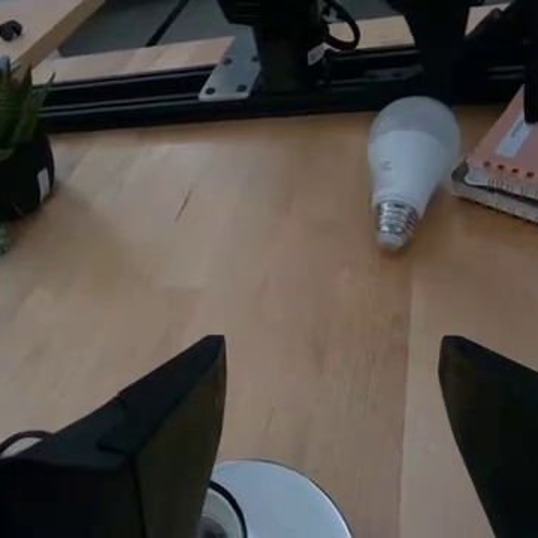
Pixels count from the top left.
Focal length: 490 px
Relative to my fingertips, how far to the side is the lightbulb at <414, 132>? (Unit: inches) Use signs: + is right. 2.6
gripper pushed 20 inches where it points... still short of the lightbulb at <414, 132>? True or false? false
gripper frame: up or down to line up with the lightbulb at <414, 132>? up
